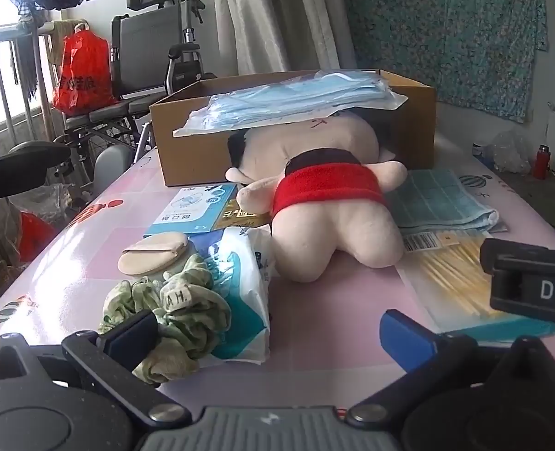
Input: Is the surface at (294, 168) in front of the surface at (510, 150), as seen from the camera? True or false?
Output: true
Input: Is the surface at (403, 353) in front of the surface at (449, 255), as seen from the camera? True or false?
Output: true
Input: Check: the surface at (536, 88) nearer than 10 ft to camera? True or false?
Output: true
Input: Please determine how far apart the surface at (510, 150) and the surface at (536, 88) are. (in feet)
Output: 1.5
